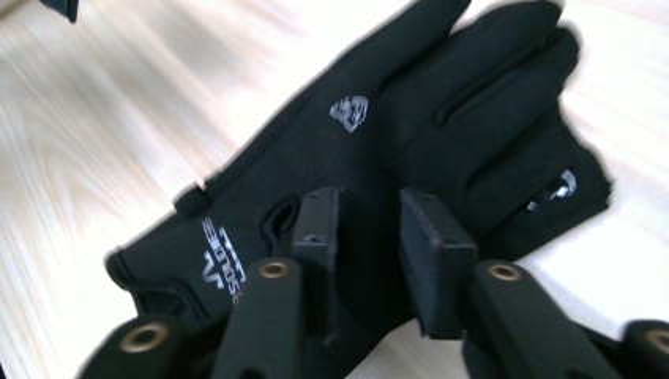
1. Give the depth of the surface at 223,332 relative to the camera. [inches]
2.5 in
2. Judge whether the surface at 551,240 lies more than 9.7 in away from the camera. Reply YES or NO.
NO
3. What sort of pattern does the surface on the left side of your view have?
Pale wood grain
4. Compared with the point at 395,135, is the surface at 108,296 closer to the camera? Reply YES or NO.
NO
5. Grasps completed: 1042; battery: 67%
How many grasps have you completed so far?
1042 grasps
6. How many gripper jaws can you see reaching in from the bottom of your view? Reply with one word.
Two
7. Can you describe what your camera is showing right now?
My two dark gripper fingers are positioned over black fabric glove-like items with light printed logos, lying on a pale wood-grain surface.
